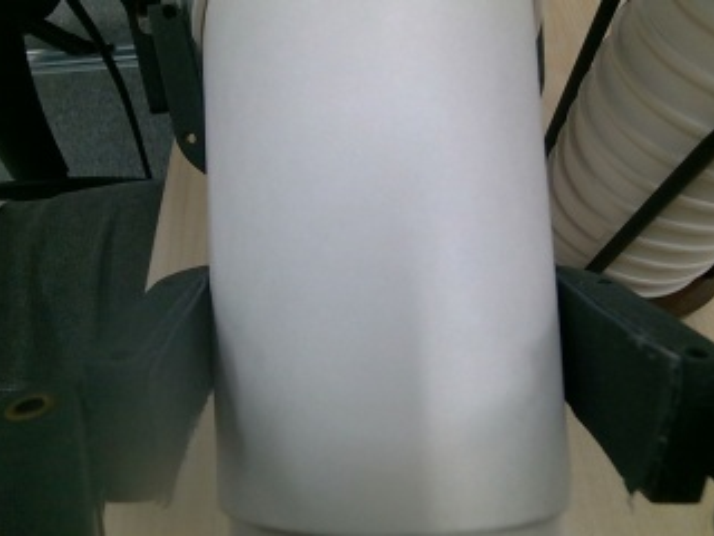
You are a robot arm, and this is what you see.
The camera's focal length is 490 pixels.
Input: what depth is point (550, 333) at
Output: 8.3 centimetres
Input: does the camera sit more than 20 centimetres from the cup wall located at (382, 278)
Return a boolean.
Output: False
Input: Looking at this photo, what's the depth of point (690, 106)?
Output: 15.2 centimetres
